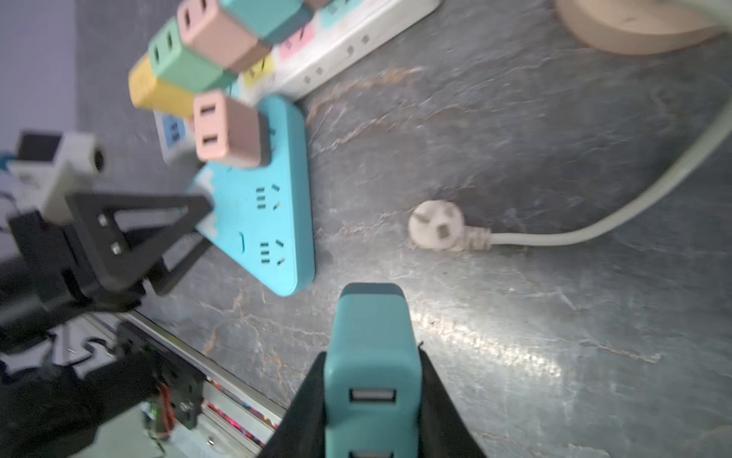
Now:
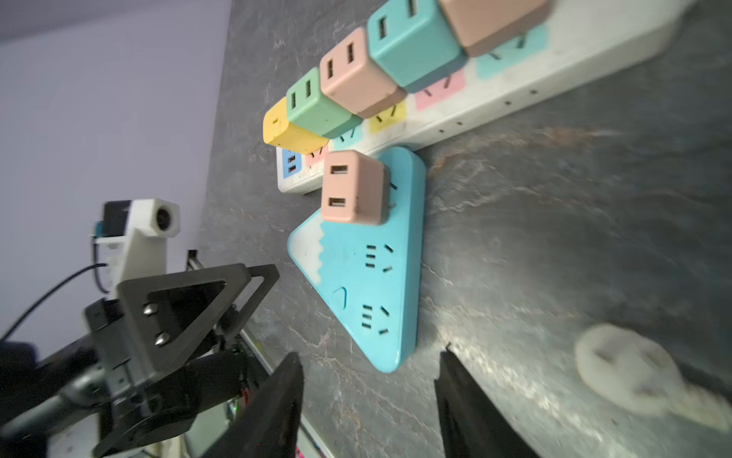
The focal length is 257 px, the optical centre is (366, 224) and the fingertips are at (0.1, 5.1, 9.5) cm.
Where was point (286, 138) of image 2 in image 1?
[158, 98]
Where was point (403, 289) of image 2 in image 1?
[292, 219]
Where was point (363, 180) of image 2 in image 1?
[233, 118]
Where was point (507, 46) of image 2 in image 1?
[339, 1]
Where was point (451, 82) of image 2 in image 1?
[304, 34]
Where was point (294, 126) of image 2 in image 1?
[164, 83]
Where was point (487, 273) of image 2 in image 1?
[359, 194]
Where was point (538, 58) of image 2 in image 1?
[360, 9]
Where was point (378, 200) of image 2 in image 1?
[255, 142]
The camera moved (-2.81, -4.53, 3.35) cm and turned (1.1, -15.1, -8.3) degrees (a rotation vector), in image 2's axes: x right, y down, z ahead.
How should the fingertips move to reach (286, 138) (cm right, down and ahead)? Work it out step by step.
Match in image 1: (158, 98)
Lens distortion: small
With the camera's turn undone = (158, 98) rotated by (-1.1, 15.1, 8.3) degrees = (269, 102)
Shift in y = 102 − 138 = -36 px
Pixels from centre = 102 − 224 = -122 px
Depth = (focal length × move down − pixels from centre × move ahead) / shift = (257 × (-4.53) − (-122) × 3.35) / (-36) = (-1164.21 − (-408.7)) / (-36) = -755.51 / (-36) = 21.0 cm
Right of the camera ≈ -6.5 cm
Down from the camera ≈ -6.5 cm
Offset = (right, down, depth) − fingertips = (-6.5, -6.5, 21.0) − (0.1, 5.1, 9.5) = (-6.6, -11.6, 11.5) cm
Would the fingertips close on that exact spot? no
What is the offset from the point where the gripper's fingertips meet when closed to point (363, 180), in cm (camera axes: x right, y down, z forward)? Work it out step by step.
Match in image 1: (233, 118)
Lens distortion: small, but non-square pixels can throw off triangulation
Depth ≈ 15.6 cm
Right of the camera ≈ -0.2 cm
Down from the camera ≈ -2.5 cm
Offset = (right, down, depth) − fingertips = (-0.2, -2.5, 15.6) − (0.1, 5.1, 9.5) = (-0.3, -7.6, 6.1) cm
Would the fingertips close on that exact spot? no
